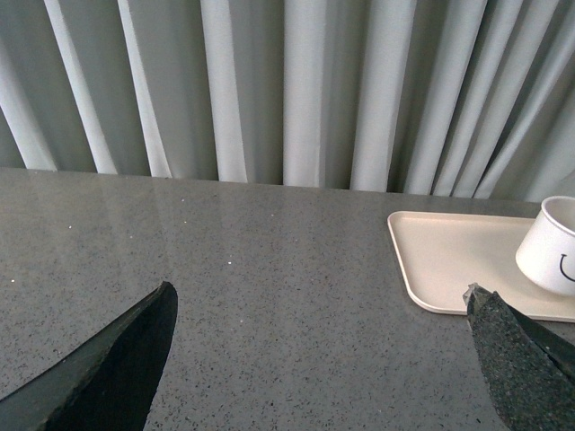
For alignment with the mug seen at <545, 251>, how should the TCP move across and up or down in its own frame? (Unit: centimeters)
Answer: It's 28.0 centimeters to the right and 15.8 centimeters down.
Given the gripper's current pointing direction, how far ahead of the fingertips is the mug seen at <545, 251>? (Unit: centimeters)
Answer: It's 24.7 centimeters.
